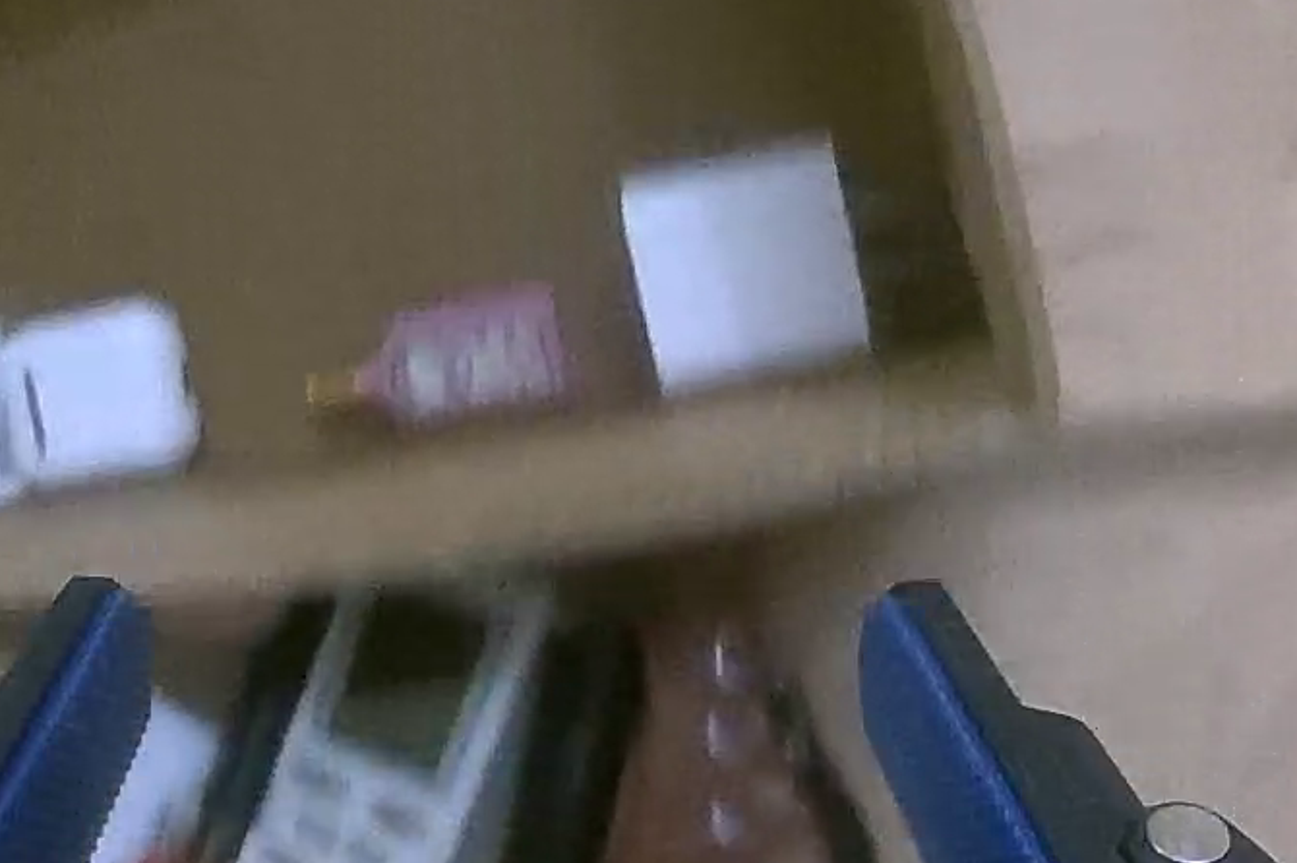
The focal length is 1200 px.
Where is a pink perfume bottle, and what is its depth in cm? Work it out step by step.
Location: (477, 351)
Endpoints: (425, 305), (446, 423)
Span in the image = sqrt((446 - 425)**2 + (423 - 305)**2) = 120 px
Actual span ~ 2.6 cm
Depth = focal length * actual span / span in the image = 1200 * 2.6 / 120 = 26.0 cm
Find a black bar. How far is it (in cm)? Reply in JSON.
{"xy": [548, 848], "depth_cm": 21.4}
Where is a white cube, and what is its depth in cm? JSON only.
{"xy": [742, 260], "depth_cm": 22.1}
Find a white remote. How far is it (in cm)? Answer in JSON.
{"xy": [357, 856], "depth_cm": 22.0}
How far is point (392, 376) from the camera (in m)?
0.26
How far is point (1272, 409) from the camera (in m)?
0.19
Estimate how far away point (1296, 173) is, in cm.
20.2
